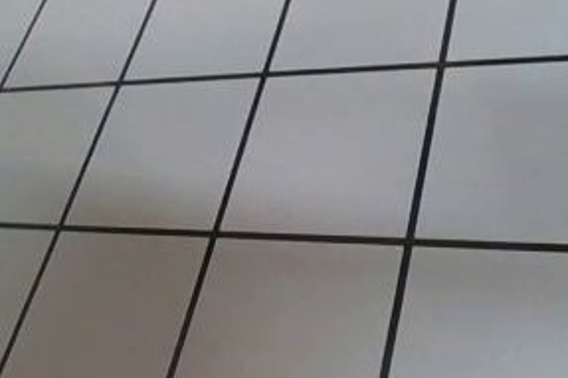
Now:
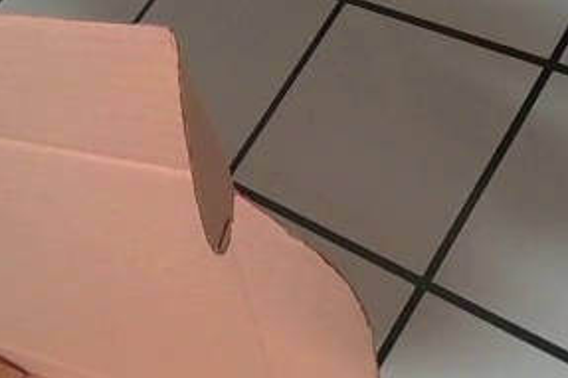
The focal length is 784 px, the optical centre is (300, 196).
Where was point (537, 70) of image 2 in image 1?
[399, 249]
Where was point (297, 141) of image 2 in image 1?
[210, 376]
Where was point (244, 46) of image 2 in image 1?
[135, 302]
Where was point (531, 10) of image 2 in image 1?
[377, 201]
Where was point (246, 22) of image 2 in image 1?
[131, 280]
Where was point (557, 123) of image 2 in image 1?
[431, 290]
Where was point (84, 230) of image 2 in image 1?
out of view
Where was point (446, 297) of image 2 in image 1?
out of view
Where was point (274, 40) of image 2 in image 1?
[161, 289]
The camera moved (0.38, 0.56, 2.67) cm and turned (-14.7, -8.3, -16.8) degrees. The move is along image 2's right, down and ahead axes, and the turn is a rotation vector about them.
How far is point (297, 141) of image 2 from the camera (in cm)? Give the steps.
In image 1: (210, 376)
Lens distortion: small
Without the rotation = (210, 376) rotated by (14.7, 8.3, 16.8) degrees = (306, 157)
Shift in y = 157 - 141 = 16 px
Pixels from centre = 157 - 196 = -39 px
Depth = (focal length * move down - pixels from centre * move ahead) / shift = (784 * 0.56 - (-39) * 2.67) / 16 = (439.04 - (-104.13)) / 16 = 543.17 / 16 = 33.9 cm
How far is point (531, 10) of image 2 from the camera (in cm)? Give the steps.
In image 1: (377, 201)
Lens distortion: small
Without the rotation = (377, 201) rotated by (14.7, 8.3, 16.8) degrees = (522, 37)
Shift in y = 37 - 10 = 27 px
Pixels from centre = 37 - 196 = -159 px
Depth = (focal length * move down - pixels from centre * move ahead) / shift = (784 * 0.56 - (-159) * 2.67) / 27 = (439.04 - (-424.53)) / 27 = 863.57 / 27 = 32.0 cm
